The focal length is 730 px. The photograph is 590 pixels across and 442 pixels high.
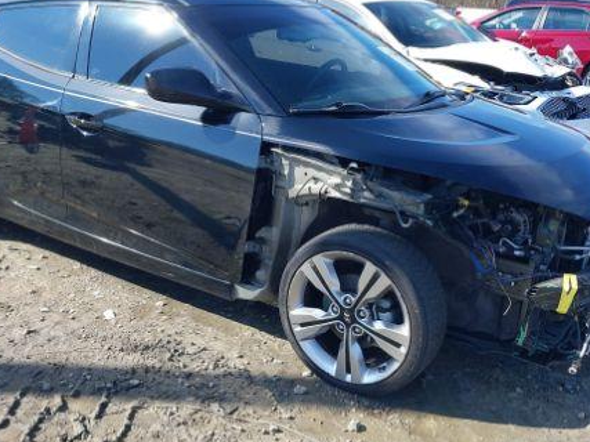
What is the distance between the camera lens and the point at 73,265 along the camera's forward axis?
4.66 m

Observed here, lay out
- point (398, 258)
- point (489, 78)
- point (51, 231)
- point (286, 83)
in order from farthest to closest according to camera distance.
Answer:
point (489, 78)
point (51, 231)
point (286, 83)
point (398, 258)

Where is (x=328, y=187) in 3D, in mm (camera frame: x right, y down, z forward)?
(150, -154, 3295)

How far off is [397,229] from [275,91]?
93 centimetres

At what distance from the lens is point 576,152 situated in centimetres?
367

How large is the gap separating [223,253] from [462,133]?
1.32 m

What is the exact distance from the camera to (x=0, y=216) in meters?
4.67

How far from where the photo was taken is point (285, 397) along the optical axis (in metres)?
3.38

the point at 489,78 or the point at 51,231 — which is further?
the point at 489,78

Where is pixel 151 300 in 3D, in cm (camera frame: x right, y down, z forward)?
(-83, 46, 424)

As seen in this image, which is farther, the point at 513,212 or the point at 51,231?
the point at 51,231

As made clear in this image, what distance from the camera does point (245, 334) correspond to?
3.89 metres

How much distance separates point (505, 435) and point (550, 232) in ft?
2.97

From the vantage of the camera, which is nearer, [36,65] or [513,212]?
[513,212]

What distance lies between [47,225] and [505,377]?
2.71 meters

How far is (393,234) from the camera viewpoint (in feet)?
10.6

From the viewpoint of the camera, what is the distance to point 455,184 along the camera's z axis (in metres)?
3.16

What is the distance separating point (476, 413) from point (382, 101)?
5.42ft

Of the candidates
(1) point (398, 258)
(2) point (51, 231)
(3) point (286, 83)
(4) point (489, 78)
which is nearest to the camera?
(1) point (398, 258)

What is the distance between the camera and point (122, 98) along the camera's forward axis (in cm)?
386

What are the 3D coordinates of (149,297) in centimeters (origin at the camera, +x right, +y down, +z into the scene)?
(-84, 44, 427)

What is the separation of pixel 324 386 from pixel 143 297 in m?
1.34

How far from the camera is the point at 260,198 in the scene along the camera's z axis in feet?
11.4
